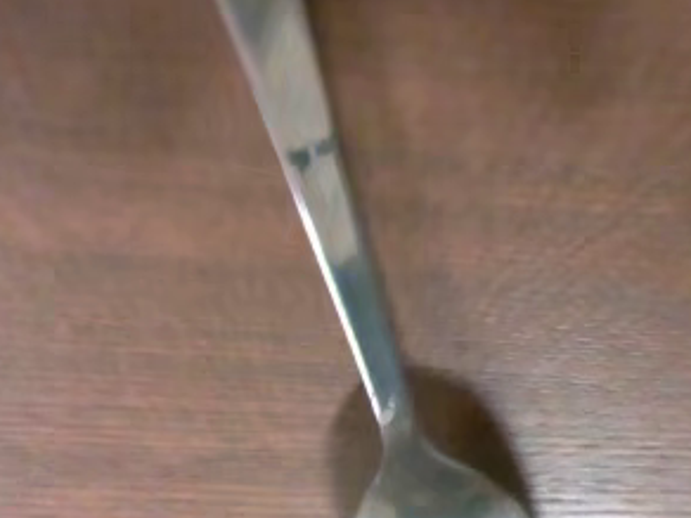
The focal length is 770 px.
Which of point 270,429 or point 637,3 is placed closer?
point 637,3

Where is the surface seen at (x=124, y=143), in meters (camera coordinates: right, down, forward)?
(-0.041, -0.022, 0.160)

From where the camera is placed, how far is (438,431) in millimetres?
164

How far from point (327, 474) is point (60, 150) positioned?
0.084 metres

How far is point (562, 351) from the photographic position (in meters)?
0.157

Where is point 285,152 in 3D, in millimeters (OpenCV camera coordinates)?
(-11, -21, 157)

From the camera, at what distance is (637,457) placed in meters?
0.160

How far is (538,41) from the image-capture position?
5.84 inches

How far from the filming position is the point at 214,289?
0.536ft

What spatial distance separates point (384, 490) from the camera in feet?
0.494

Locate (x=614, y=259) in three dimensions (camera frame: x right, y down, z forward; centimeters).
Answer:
(5.6, 0.0, 15.3)

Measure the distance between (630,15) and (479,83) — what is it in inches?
1.30

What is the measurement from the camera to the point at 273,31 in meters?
0.154

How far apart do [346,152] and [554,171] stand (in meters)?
0.042

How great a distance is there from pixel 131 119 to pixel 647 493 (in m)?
0.133

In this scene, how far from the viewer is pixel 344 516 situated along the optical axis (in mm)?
169

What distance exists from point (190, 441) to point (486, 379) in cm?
6.3

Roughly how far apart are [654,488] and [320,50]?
0.384 ft

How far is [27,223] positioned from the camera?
6.49 inches
